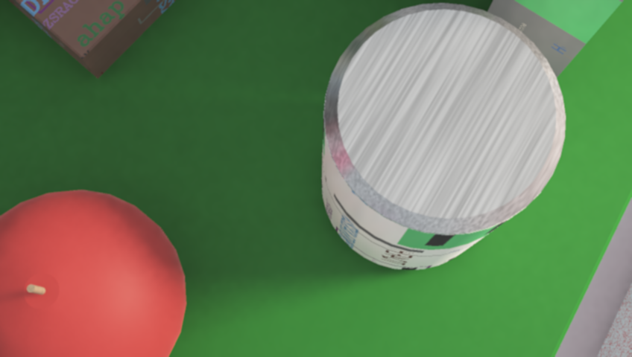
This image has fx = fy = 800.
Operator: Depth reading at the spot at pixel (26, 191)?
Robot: Close to 34.8 cm.
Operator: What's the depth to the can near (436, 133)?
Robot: It's 24.0 cm away.
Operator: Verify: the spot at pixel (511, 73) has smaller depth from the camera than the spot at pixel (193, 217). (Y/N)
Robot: Y
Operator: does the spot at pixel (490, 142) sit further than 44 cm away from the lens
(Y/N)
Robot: N
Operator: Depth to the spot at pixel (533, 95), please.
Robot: It's roughly 24.2 cm from the lens.
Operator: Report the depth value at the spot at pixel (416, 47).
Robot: The spot at pixel (416, 47) sits about 24.5 cm away.
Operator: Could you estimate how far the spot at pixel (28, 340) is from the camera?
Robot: Roughly 26.2 cm from the viewpoint.
